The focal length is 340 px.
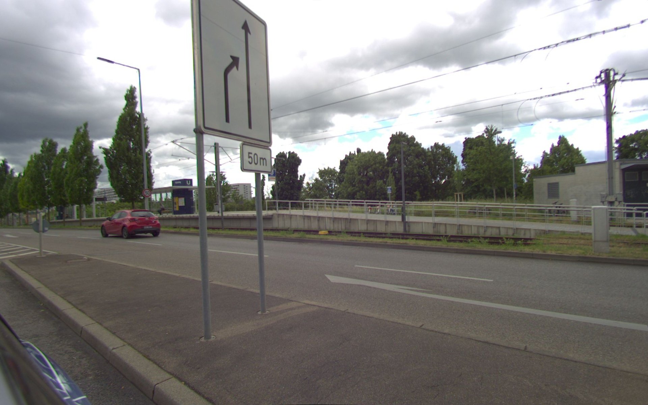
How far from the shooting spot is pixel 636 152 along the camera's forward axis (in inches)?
1575

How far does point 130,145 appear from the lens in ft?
84.4

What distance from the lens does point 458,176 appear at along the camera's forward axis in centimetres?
3528

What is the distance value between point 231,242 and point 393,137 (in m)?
35.8

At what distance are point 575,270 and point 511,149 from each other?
26351 millimetres

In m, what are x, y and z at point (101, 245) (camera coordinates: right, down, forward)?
(-9.37, 1.84, 14.49)

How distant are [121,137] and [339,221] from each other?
17.9 m

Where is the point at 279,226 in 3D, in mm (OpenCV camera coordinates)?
(-2784, 1708, 23773)

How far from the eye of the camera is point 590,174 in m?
24.7

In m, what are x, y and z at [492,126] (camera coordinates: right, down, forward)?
(15.64, -6.60, 30.36)

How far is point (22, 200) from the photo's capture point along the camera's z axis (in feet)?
151

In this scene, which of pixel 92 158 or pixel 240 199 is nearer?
pixel 92 158

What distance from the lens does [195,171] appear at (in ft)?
11.1

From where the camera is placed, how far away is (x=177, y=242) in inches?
591

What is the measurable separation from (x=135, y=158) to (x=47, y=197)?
71.5 feet

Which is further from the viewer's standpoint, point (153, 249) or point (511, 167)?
point (511, 167)

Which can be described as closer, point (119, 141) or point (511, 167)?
point (119, 141)

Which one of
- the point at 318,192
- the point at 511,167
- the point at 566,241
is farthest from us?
the point at 318,192

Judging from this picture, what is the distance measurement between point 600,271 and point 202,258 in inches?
384

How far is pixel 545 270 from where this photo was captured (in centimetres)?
710

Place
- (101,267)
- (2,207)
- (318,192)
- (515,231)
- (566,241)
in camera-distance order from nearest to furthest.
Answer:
(101,267), (566,241), (515,231), (318,192), (2,207)

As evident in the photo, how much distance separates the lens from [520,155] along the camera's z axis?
1344 inches

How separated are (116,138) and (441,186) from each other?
38.4 meters
